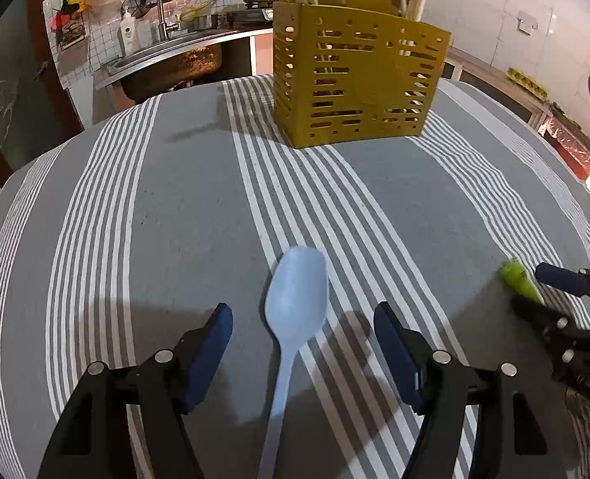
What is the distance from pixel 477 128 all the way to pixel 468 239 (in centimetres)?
23.4

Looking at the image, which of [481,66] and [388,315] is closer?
[388,315]

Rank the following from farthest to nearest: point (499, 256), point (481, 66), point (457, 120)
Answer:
point (481, 66)
point (457, 120)
point (499, 256)

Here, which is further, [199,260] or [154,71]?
[154,71]

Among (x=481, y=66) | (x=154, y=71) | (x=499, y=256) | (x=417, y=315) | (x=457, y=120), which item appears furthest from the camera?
(x=481, y=66)

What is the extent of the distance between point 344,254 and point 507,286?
129 millimetres

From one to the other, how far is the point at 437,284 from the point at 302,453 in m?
0.124

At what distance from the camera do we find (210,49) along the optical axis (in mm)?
752

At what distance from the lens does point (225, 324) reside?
108mm

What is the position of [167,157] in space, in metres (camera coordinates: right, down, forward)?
(-0.119, -0.076, 0.205)

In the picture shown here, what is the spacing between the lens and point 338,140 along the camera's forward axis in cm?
22.2

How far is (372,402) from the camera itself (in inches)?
4.03

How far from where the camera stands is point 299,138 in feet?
0.688

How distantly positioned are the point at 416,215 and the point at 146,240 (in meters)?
0.193

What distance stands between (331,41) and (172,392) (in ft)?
0.709

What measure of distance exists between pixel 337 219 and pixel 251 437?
140 millimetres

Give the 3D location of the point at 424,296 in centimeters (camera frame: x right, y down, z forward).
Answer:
(7.7, 3.4, 13.5)

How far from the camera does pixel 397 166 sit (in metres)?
0.200

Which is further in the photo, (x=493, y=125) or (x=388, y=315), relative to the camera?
(x=493, y=125)

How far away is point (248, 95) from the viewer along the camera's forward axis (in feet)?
0.895

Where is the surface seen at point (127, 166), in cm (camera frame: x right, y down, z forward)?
(-16.5, -7.2, 20.1)

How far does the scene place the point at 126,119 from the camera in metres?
0.257

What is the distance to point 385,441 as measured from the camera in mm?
89
